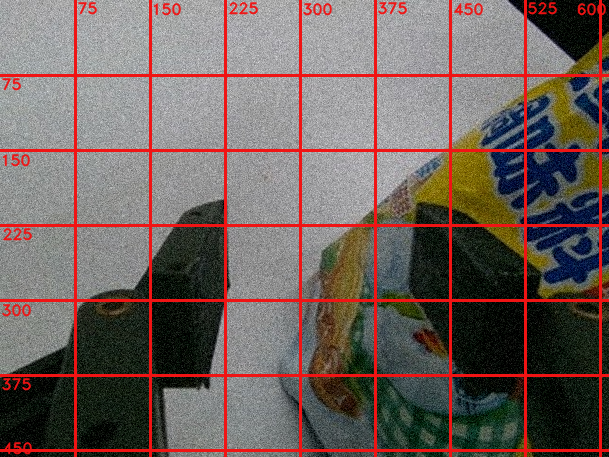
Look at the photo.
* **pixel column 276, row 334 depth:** 18.8 cm
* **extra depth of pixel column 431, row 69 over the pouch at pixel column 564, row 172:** 26.3 cm
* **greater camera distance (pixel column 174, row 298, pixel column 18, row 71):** pixel column 18, row 71
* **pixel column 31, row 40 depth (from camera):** 20.7 cm
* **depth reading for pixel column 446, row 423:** 12.2 cm
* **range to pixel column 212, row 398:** 16.2 cm
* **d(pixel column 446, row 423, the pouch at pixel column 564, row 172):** 7.7 cm
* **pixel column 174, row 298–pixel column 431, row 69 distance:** 36.3 cm
